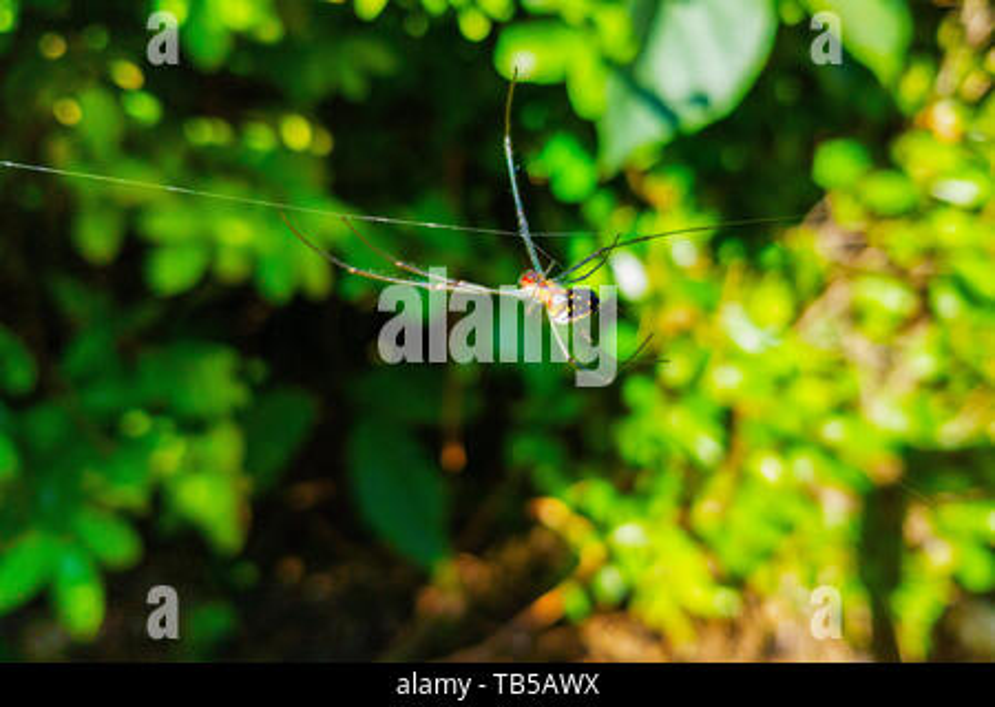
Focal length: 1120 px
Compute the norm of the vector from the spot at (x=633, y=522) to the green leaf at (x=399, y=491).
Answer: It comes to 87 mm.
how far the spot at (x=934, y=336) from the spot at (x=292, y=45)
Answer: My estimate is 205 mm.
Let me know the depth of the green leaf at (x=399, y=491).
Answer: Roughly 393 mm.
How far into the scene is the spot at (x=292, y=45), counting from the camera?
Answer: Depth: 327 mm.
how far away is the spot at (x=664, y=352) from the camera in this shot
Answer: The camera is 322 mm from the spot at (x=664, y=352).
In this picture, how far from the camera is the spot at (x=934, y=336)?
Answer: 325 mm or so.
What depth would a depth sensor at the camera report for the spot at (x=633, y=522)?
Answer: The depth is 355 mm.
